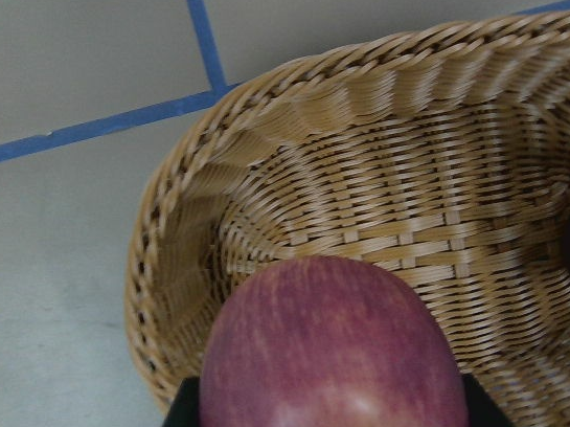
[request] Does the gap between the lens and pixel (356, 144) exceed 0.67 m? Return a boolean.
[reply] False
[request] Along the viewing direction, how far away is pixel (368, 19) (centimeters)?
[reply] 29.9 cm
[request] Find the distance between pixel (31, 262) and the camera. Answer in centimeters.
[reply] 31.1 cm
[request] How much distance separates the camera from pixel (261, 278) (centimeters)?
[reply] 15.5 cm
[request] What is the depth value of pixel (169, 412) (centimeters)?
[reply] 12.8 cm
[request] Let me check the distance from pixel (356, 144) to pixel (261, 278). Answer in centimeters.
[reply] 15.9 cm
